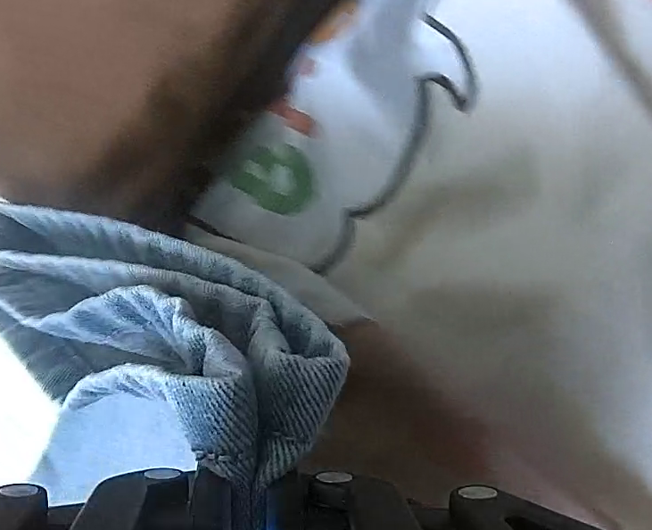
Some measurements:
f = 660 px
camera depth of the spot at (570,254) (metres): 0.19
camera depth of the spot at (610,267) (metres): 0.18
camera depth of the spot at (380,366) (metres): 0.22
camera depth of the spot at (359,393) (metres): 0.23
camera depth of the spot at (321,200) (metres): 0.24
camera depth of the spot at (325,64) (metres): 0.24
